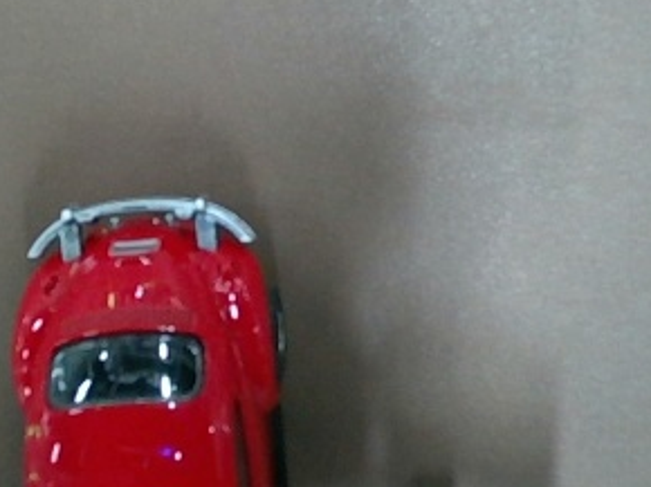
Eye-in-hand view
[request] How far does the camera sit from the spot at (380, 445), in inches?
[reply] 6.8 in.
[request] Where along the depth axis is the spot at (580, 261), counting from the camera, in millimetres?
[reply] 167 mm.
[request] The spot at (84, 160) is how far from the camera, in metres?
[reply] 0.161 m.
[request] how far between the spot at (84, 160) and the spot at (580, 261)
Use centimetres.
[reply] 9.5 cm.
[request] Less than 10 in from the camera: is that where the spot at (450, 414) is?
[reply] Yes.
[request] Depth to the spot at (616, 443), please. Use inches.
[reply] 6.8 in.
